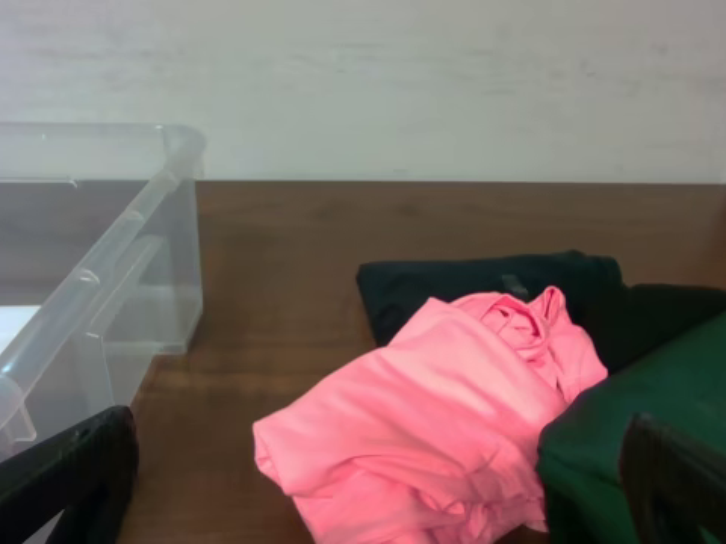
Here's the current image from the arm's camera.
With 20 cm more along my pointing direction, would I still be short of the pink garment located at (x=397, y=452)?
No
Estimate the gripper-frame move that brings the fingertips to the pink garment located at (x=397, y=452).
0.9 cm right, 9.9 cm down, 9.8 cm forward
